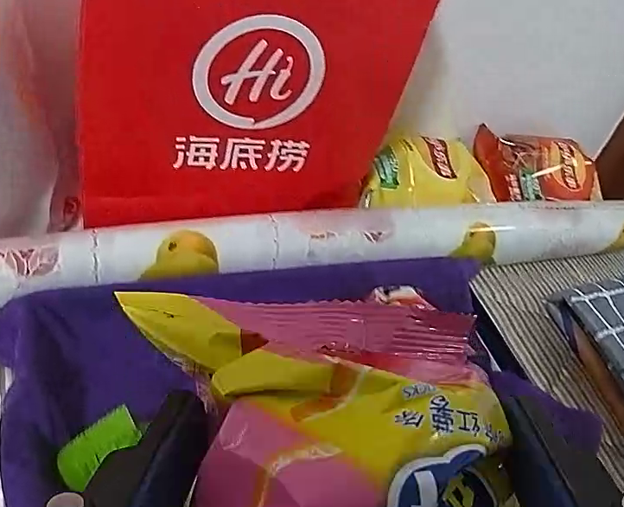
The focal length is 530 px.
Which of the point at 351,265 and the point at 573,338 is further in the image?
the point at 573,338

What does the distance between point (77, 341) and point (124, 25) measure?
0.627 ft

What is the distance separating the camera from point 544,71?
545 millimetres

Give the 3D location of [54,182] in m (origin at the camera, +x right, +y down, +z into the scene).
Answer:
(-0.190, -0.052, 0.357)

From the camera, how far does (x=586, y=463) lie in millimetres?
79

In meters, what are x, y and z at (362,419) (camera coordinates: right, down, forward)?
(0.008, 0.028, 0.087)

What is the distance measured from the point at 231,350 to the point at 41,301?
24.5 centimetres

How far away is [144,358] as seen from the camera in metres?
0.32

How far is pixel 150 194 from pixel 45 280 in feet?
0.34

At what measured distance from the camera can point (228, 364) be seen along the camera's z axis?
100 mm

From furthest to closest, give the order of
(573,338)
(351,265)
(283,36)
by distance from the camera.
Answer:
(573,338) > (351,265) > (283,36)

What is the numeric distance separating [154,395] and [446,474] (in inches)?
10.34

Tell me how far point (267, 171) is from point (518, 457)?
31.4 cm

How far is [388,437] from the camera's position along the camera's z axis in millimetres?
84

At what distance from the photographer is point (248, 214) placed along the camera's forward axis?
0.40m

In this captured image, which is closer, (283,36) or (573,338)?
(283,36)

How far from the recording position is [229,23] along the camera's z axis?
285mm

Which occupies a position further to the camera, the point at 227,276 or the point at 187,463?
the point at 227,276

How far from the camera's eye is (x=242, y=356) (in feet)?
0.33

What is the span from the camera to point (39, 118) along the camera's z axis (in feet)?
1.05

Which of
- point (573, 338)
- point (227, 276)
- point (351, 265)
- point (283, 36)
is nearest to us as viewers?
point (283, 36)

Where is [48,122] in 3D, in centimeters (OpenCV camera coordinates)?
(-20.8, -10.2, 37.3)

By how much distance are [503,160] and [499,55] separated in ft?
0.38
